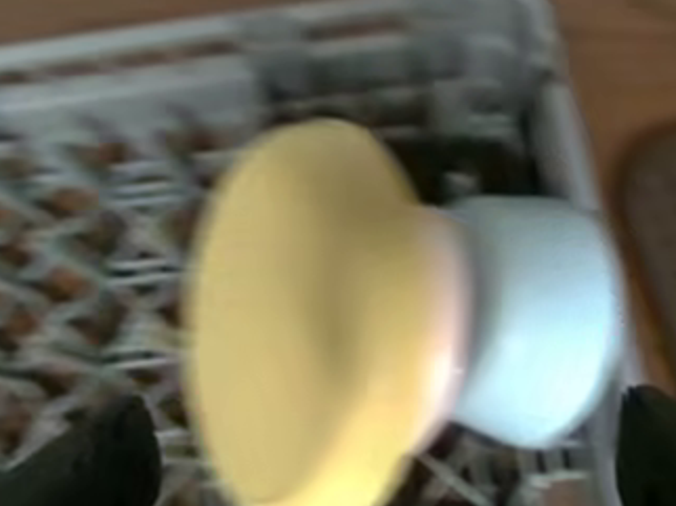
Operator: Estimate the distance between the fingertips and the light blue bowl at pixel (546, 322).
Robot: Roughly 19.5 centimetres
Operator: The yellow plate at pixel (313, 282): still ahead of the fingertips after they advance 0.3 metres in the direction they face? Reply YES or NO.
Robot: NO
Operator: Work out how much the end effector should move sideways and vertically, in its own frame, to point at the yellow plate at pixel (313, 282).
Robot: 2.3 centimetres left, 8.1 centimetres down
